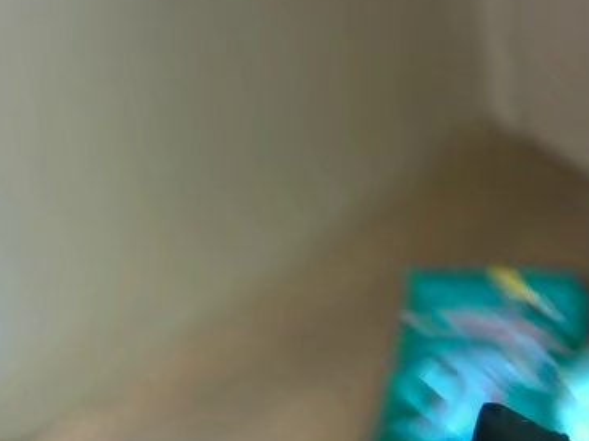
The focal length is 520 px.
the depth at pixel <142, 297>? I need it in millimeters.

Roughly 520 mm

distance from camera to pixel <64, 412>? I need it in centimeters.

Roughly 55.5 cm

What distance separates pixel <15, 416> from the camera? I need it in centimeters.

Roughly 52.3 cm

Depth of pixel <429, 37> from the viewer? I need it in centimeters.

Roughly 51.4 cm

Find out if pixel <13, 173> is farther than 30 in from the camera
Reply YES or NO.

NO

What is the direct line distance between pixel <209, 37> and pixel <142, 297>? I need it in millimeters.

Roughly 266 mm

